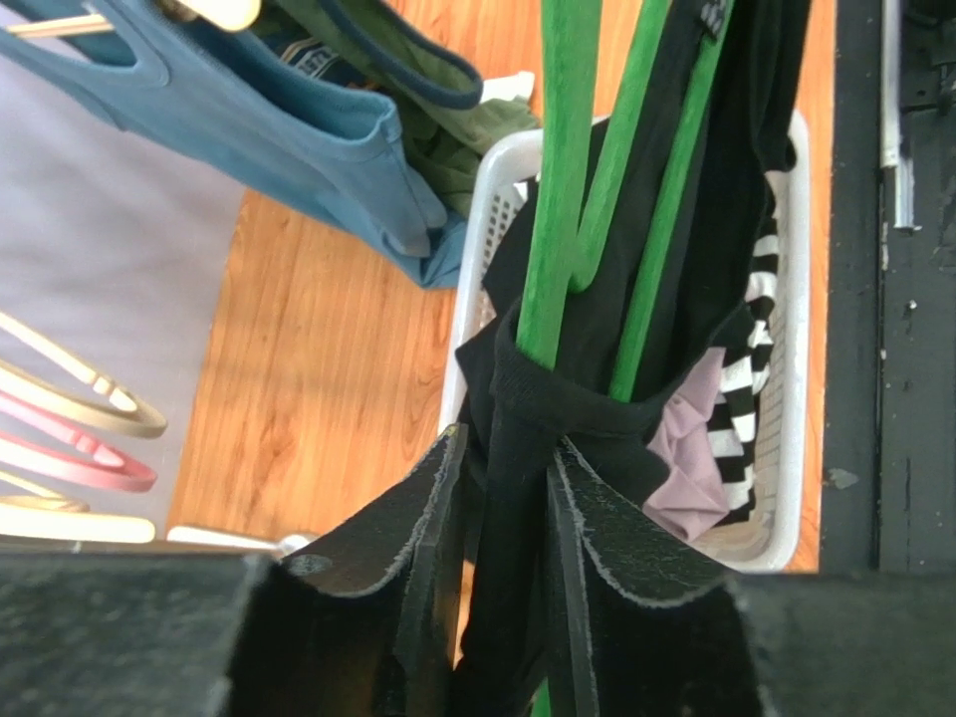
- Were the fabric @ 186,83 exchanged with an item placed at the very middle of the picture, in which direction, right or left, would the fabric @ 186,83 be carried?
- right
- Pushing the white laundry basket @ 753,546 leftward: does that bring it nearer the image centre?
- yes
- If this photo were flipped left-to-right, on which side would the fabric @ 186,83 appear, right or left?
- right
